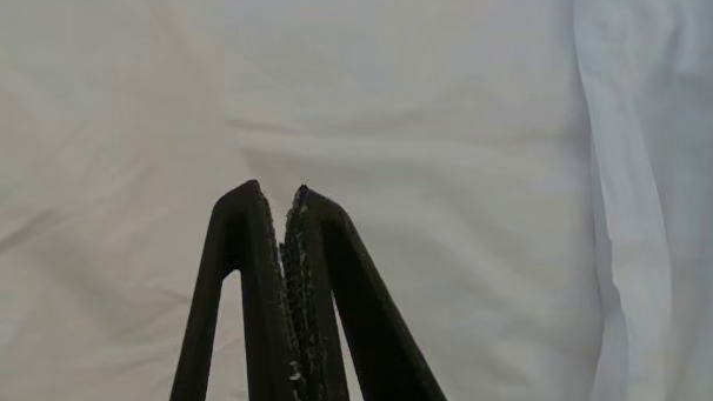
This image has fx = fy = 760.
Where along the depth axis is the point at [111, 6], counting from the camera?
43.9 cm
distance the point at [474, 94] and the point at [510, 54]
3.4 cm
Report the depth value at the point at [560, 106].
43.4 cm
Let me check the distance from the point at [401, 285] to the point at [560, 106].
12.9 cm
Quick check: how far is the point at [610, 205] from the point at [477, 219]?
6.5 cm
How far does the camera sit from the point at [477, 219]?
41.8 cm
camera to the point at [474, 94] distance pls
43.7 cm
